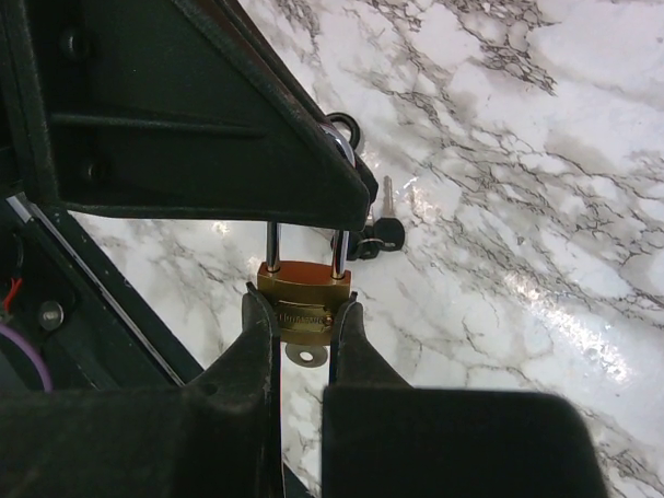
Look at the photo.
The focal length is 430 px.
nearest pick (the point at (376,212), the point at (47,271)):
point at (376,212)
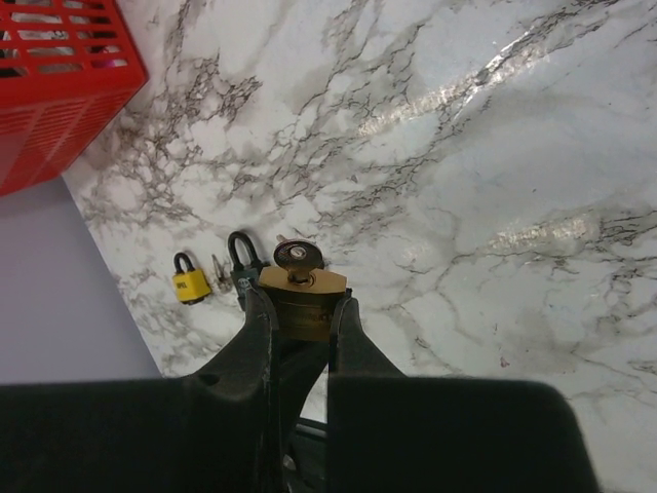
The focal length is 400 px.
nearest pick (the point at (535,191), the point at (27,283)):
point at (535,191)
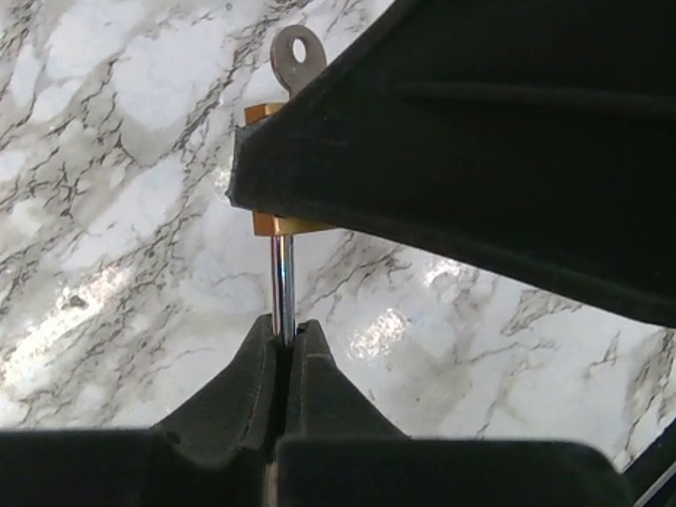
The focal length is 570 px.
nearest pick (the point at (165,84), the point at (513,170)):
point at (513,170)
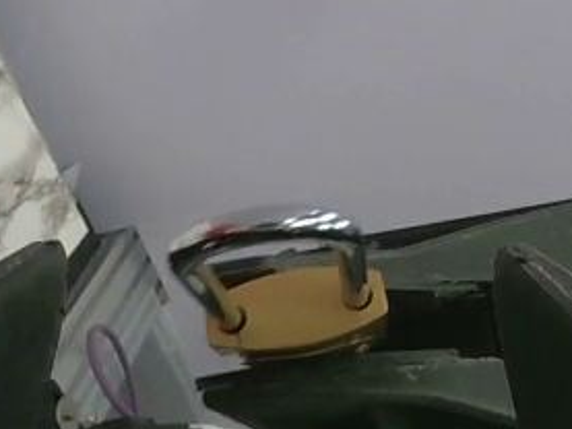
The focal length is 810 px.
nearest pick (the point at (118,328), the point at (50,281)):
point at (50,281)
